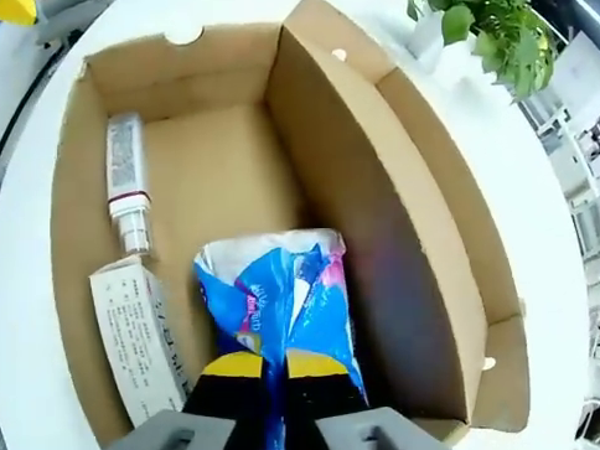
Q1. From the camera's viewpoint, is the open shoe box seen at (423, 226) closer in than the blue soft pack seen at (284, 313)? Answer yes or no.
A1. No.

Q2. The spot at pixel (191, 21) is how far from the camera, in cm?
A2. ~28.1 centimetres.

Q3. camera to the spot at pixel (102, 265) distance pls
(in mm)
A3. ~111 millimetres.

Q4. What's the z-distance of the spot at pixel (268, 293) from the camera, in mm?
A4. ~109 millimetres.

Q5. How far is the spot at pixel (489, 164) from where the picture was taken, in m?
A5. ~0.326 metres.

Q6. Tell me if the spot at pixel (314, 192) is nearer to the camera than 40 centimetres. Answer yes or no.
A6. Yes.

